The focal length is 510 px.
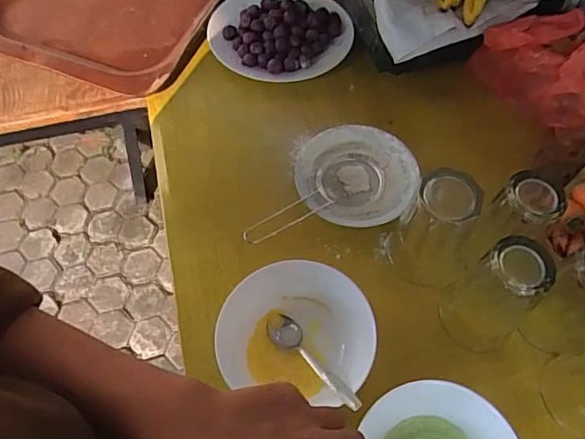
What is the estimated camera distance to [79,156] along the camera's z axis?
5.267 feet

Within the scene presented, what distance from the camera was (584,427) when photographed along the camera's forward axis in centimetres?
47.3

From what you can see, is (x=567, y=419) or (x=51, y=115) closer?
(x=567, y=419)

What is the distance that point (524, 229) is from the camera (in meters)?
0.451

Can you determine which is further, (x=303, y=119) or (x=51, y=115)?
(x=51, y=115)

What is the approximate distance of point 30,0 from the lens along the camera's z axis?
0.761m

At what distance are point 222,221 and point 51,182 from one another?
1.177 m

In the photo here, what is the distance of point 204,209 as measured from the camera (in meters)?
0.612

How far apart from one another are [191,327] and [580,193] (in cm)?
44.3

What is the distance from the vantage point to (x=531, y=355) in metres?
0.501

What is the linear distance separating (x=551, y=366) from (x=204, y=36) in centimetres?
60.6

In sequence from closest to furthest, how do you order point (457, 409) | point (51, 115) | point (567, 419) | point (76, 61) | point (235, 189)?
point (457, 409) < point (567, 419) < point (235, 189) < point (76, 61) < point (51, 115)

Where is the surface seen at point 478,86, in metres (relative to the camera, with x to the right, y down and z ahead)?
(0.257, -0.184, 0.678)

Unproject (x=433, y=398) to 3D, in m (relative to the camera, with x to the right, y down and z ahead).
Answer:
(0.124, 0.156, 0.439)

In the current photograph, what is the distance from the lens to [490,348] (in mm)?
506

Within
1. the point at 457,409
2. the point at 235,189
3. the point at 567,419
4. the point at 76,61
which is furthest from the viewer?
the point at 76,61

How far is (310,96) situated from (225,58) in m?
0.131

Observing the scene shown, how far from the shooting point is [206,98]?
0.684 metres

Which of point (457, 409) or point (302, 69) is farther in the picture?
point (302, 69)

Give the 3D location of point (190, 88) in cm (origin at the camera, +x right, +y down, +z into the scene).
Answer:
(-13.7, -17.7, 69.1)

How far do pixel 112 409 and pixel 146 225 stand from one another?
1229 millimetres

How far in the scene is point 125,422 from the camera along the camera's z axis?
29.1 centimetres

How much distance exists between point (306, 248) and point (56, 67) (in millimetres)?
412
